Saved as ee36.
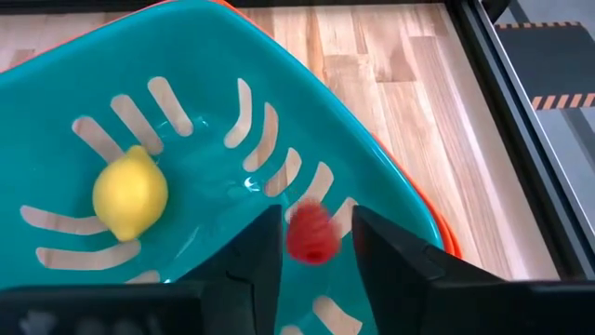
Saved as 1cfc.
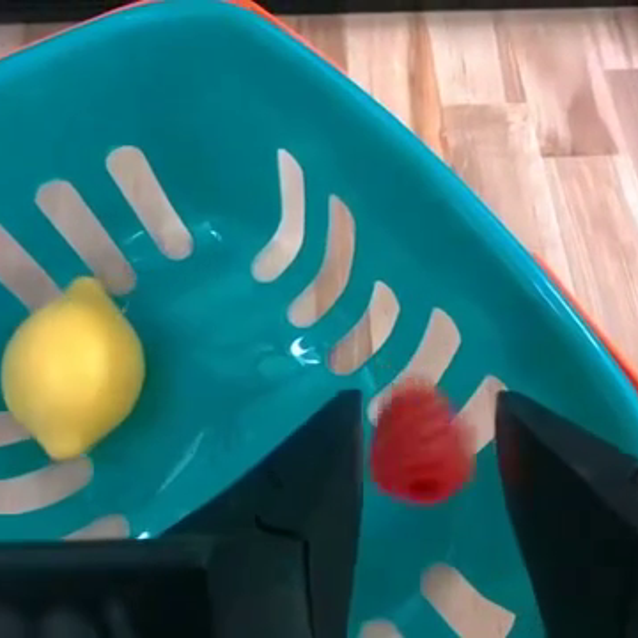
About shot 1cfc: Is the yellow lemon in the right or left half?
Left.
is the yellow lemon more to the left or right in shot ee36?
Left.
